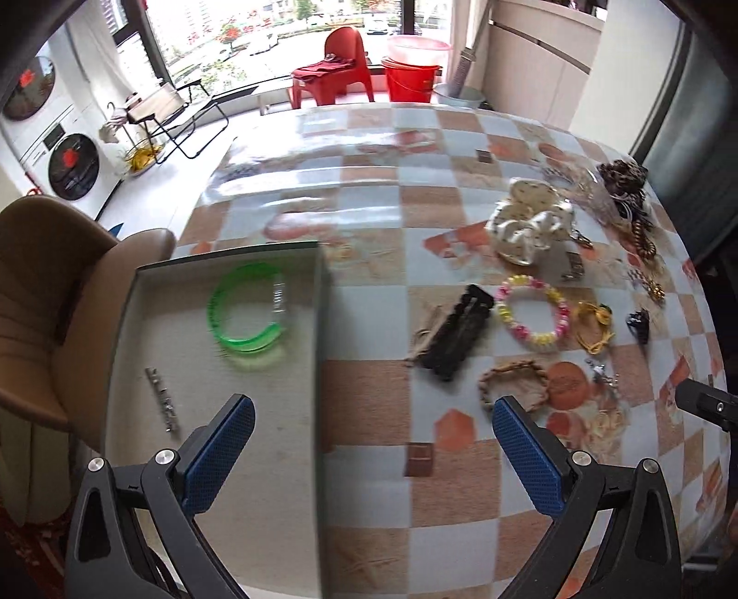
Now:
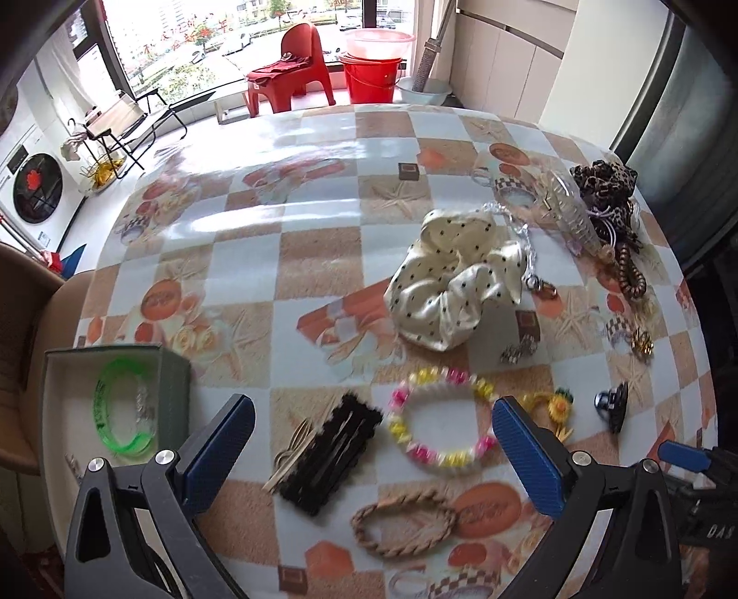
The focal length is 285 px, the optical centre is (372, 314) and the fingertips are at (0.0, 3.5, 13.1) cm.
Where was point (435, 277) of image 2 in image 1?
[517, 220]
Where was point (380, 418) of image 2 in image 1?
[492, 304]
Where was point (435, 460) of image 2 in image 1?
[530, 337]
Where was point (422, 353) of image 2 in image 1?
[512, 268]
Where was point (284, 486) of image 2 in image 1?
[426, 355]
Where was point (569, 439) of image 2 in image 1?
[612, 341]
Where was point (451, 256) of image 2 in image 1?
[526, 208]
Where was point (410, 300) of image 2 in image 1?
[505, 231]
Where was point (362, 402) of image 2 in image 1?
[482, 290]
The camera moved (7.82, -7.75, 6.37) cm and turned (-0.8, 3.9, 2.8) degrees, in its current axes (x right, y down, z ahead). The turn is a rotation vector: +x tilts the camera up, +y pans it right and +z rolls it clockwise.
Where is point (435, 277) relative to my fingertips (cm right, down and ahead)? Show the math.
Match in image 1: (517, 220)
Lens distortion: too large to triangulate
Depth ≈ 17.8 cm
Right of the camera ≈ 4.1 cm
Down from the camera ≈ -2.4 cm
Offset = (right, down, depth) - fingertips = (4.1, -2.4, 17.8) - (0.0, 3.5, 13.1) = (4.1, -5.9, 4.7) cm
Would the fingertips close on that exact spot? no
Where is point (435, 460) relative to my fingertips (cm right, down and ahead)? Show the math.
Match in image 1: (530, 337)
Lens distortion: too large to triangulate
Depth ≈ 15.1 cm
Right of the camera ≈ 3.8 cm
Down from the camera ≈ 8.7 cm
Offset = (right, down, depth) - fingertips = (3.8, 8.7, 15.1) - (0.0, 3.5, 13.1) = (3.8, 5.2, 2.0) cm
Would the fingertips close on that exact spot? no
